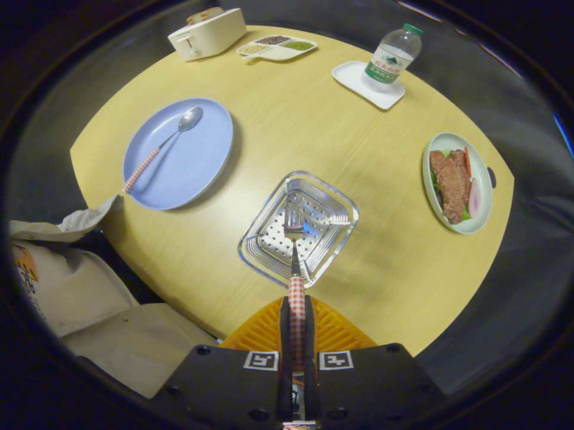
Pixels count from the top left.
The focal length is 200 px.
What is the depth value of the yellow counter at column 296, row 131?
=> 275 mm
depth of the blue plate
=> 271 mm
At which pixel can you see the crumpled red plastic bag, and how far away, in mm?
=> Not visible
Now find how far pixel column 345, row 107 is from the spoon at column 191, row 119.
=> 264 mm
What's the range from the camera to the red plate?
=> Not in this picture
